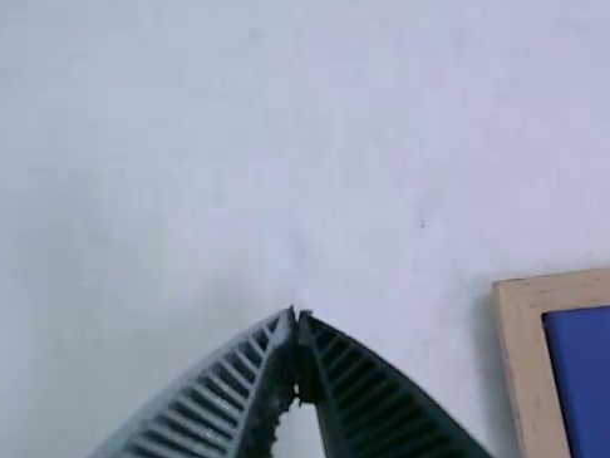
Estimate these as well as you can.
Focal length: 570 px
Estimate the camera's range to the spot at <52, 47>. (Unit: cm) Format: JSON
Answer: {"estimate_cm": 21.5}
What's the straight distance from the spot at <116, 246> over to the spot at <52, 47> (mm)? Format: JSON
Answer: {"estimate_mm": 87}
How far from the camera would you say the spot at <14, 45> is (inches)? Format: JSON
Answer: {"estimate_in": 8.7}
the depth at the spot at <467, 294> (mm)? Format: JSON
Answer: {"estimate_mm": 152}
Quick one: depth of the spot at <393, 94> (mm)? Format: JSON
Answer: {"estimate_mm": 175}
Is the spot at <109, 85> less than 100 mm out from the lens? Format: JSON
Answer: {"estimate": false}
